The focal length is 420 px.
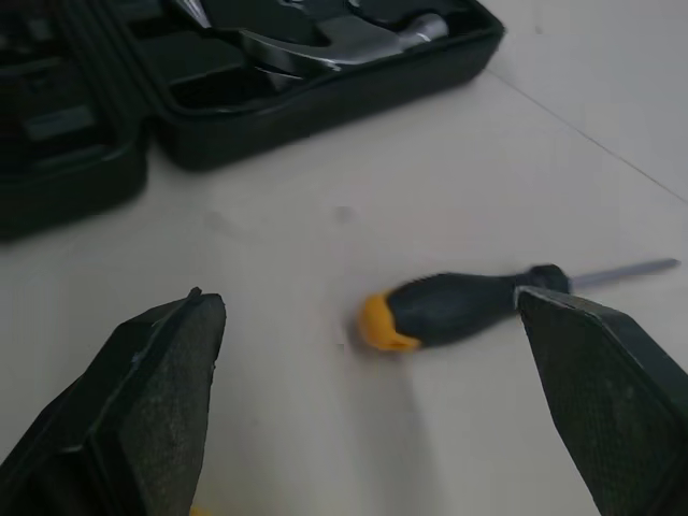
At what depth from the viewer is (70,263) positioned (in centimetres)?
15.3

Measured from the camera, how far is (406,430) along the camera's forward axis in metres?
0.141

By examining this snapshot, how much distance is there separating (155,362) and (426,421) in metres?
0.105

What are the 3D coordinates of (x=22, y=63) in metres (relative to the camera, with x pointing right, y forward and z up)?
(-0.139, 0.180, 0.084)

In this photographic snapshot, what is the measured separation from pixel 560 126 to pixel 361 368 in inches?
7.47

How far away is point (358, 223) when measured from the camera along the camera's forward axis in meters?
0.184

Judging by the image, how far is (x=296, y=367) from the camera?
0.147 meters

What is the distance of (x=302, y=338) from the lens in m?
0.153

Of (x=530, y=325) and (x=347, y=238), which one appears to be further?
(x=347, y=238)

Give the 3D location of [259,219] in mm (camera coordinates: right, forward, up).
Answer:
(-36, 178, 17)

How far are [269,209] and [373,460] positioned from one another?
0.107 metres

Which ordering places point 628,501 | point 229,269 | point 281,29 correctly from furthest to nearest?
point 281,29
point 229,269
point 628,501

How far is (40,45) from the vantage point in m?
0.186

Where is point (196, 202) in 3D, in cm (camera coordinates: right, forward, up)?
(-6.3, 17.7, 2.4)

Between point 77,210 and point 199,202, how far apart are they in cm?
4.5

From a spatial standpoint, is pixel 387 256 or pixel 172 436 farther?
pixel 387 256

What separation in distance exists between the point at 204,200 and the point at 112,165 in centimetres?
3.7

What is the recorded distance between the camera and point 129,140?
161 mm

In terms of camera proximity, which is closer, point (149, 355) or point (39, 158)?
point (149, 355)

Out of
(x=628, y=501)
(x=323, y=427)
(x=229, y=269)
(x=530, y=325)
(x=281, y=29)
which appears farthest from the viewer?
(x=281, y=29)

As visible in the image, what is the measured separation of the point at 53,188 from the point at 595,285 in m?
0.220

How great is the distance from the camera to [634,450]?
0.201 ft

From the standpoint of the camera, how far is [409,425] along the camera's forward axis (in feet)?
0.465
